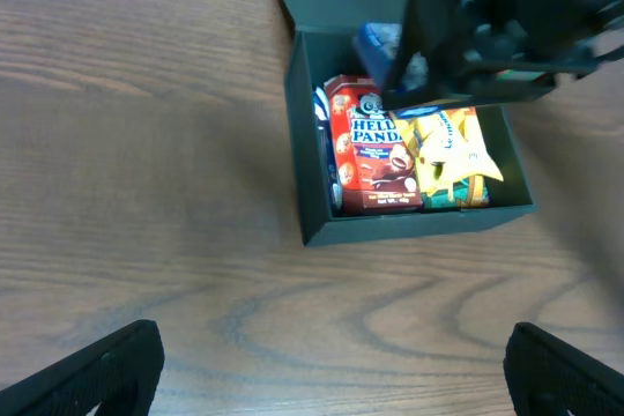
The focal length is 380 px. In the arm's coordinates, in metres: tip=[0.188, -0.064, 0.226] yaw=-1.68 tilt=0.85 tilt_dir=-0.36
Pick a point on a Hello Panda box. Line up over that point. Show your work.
Hello Panda box: at (376, 161)
Where the gripper would land: (252, 346)
Error right in the picture ≈ 0.095 m
Error up in the picture ≈ 0.161 m
Picture right, in the arm's axes = (cos(yaw), sin(yaw)) = (cos(-1.68), sin(-1.68)) = (-0.109, -0.994)
Picture up, in the arm's axes = (-sin(yaw), cos(yaw)) = (0.994, -0.109)
Move = error right × picture right + error up × picture up = 0.095 × (-0.109, -0.994) + 0.161 × (0.994, -0.109) = (0.150, -0.112) m
Goal = tip + move = (0.188, -0.064) + (0.150, -0.112) = (0.338, -0.176) m
Distance to move = √(0.150² + (-0.112)²) = 0.187 m
Lined up to begin with (within 0.02 m)? 0.187 ≥ 0.02, so no
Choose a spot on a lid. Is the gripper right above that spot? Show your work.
Lid: at (319, 16)
Where the gripper would land: (252, 346)
Error right in the picture ≈ 0.033 m
Error up in the picture ≈ 0.295 m
Picture right, in the arm's axes = (cos(yaw), sin(yaw)) = (cos(-1.68), sin(-1.68)) = (-0.109, -0.994)
Picture up, in the arm's axes = (-sin(yaw), cos(yaw)) = (0.994, -0.109)
Move = error right × picture right + error up × picture up = 0.033 × (-0.109, -0.994) + 0.295 × (0.994, -0.109) = (0.290, -0.065) m
Goal = tip + move = (0.188, -0.064) + (0.290, -0.065) = (0.478, -0.129) m
Distance to move = √(0.290² + (-0.065)²) = 0.297 m
Lined up (within 0.02 m)? 0.297 ≥ 0.02, so no
